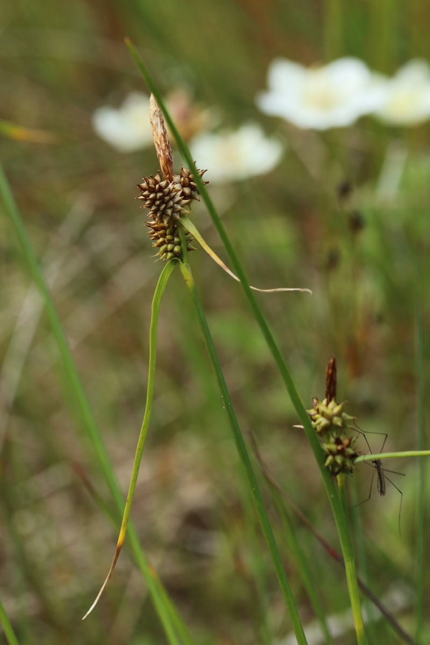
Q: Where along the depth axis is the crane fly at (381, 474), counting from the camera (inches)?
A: ~5.9 in.
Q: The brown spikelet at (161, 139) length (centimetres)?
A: ~1.3 cm.
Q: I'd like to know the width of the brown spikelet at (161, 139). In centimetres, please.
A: ~0.2 cm.
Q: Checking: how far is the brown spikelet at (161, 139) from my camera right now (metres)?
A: ~0.131 m.
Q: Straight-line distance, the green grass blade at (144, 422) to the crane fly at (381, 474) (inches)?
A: ~1.7 in.
